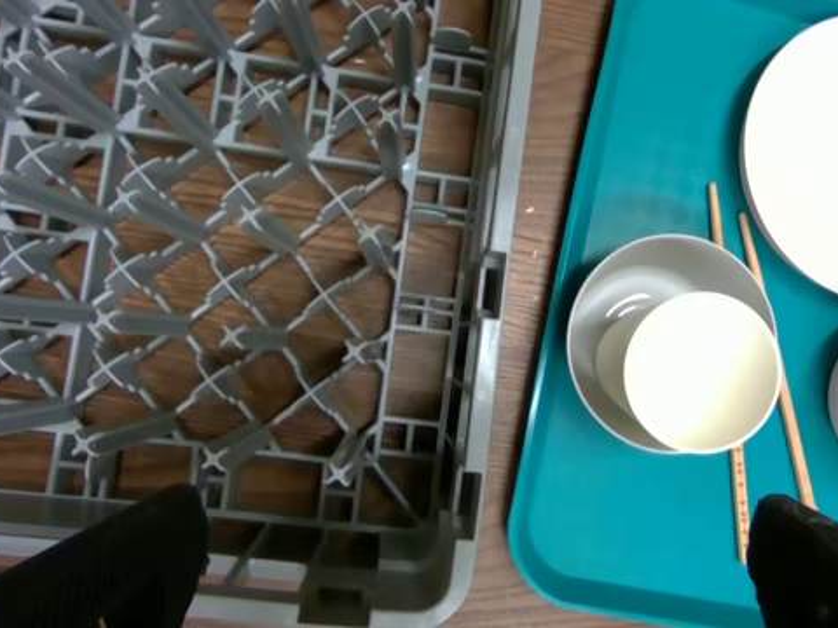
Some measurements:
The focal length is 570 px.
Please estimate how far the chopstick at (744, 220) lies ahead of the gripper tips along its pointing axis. Around 281 millimeters forward.
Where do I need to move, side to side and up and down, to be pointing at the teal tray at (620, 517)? Just 87 millimeters right and 192 millimeters down.
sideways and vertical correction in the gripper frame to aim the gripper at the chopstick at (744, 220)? Go 170 millimeters right and 32 millimeters down.
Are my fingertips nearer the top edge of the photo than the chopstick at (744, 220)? No.
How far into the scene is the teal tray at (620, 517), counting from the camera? Approximately 348 millimeters.
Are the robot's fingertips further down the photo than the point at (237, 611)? No.
